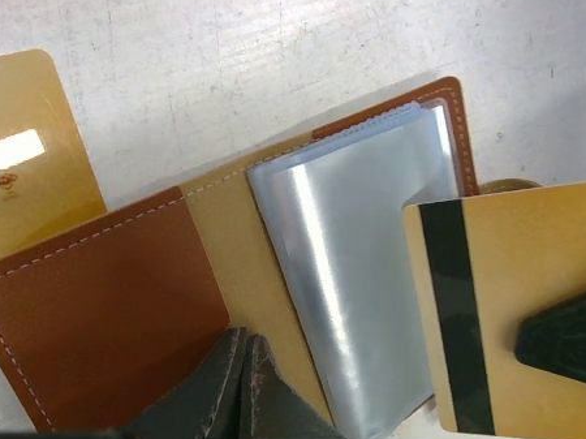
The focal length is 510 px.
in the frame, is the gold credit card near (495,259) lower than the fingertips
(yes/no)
No.
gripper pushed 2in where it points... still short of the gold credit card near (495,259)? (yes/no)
No.
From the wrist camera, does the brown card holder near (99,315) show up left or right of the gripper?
From what I can see, left.
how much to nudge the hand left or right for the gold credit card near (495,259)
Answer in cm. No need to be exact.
Best guess: 7cm right.
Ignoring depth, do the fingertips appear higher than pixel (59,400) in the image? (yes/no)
Yes.
